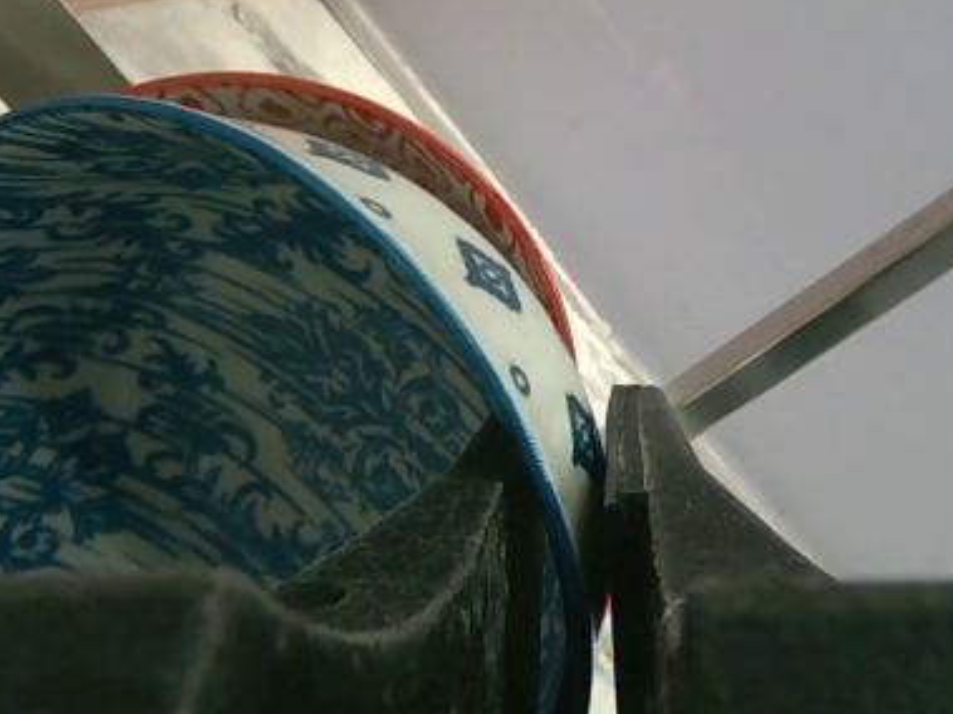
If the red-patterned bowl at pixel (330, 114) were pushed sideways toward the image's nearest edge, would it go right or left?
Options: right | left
left
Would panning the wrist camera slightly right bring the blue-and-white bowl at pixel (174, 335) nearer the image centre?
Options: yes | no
no
